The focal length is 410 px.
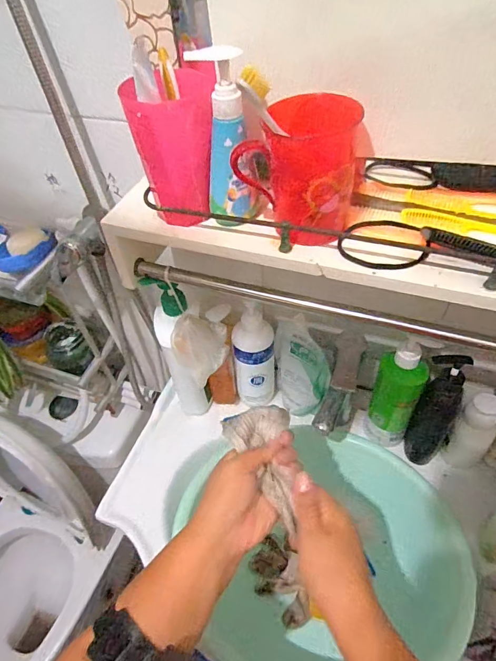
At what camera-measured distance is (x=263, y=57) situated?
1.232 feet

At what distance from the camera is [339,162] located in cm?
35.0

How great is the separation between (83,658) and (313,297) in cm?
46.4

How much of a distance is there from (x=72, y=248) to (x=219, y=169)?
0.985 feet

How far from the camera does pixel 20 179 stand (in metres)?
0.779

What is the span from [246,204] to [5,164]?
1.882ft

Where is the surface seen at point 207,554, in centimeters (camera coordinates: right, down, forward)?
(-3.4, 18.9, 34.6)

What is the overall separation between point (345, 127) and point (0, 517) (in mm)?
1226

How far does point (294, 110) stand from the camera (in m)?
0.338

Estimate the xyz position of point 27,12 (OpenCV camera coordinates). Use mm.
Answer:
(-230, -331, 426)

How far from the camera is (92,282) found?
28.59 inches

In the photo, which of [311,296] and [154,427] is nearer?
[311,296]

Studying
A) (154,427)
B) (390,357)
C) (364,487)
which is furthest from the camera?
(154,427)

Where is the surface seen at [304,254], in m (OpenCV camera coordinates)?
(0.055, -0.074, 0.400)

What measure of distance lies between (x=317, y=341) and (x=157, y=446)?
1.096ft

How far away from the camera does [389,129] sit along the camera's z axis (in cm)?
38.4

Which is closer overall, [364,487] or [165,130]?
[165,130]

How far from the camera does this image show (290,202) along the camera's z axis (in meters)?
0.376

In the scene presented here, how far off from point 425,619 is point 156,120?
59.6cm

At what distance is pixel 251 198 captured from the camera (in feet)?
1.378

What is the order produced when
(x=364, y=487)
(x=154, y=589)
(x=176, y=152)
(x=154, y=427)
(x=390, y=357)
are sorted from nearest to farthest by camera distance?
(x=154, y=589), (x=176, y=152), (x=390, y=357), (x=364, y=487), (x=154, y=427)

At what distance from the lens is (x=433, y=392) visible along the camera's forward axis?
569 mm

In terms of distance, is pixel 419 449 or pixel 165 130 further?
pixel 419 449
